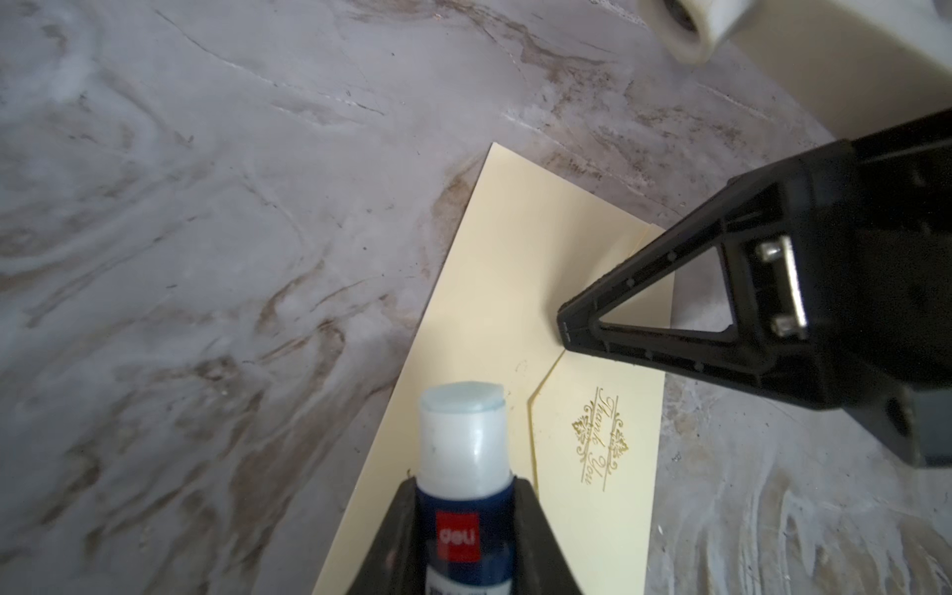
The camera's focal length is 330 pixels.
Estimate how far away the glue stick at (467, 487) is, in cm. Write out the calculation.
Actual size ~ 2.5 cm
Edge pixels: (417, 489), (513, 487)
Size in the image = sqrt((513 - 417)**2 + (489 - 487)**2) = 96 px
Distance = focal length * actual size / size in the image = 330 * 2.5 / 96 = 8.6 cm
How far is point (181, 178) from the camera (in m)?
0.12
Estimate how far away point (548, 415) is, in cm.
13.2
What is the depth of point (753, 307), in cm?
10.1
